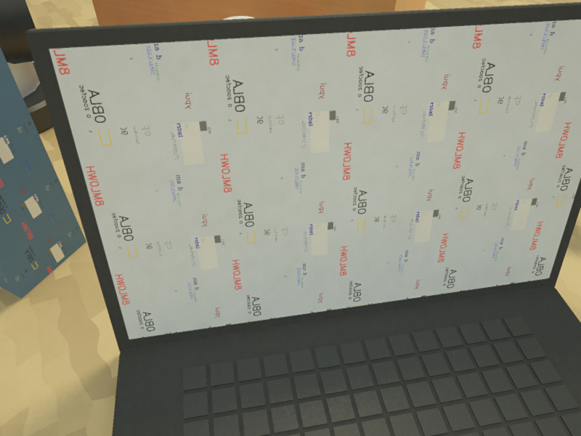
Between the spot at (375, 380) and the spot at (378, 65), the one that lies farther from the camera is the spot at (375, 380).
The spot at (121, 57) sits 24 cm from the camera.
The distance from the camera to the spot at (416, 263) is 34 cm.
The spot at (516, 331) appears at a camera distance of 35 cm.
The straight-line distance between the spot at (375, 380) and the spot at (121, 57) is 26 cm.
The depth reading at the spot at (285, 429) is 29 cm.
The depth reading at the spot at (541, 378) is 32 cm.
